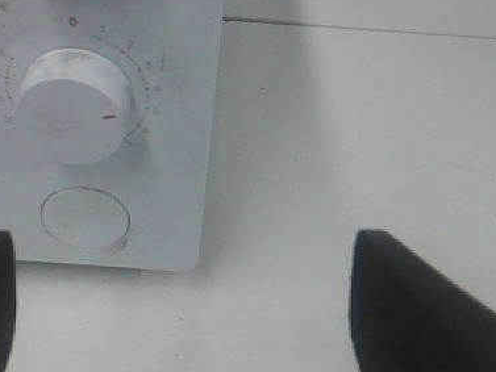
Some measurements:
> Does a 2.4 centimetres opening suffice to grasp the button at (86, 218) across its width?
no
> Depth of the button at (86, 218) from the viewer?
26.0 centimetres
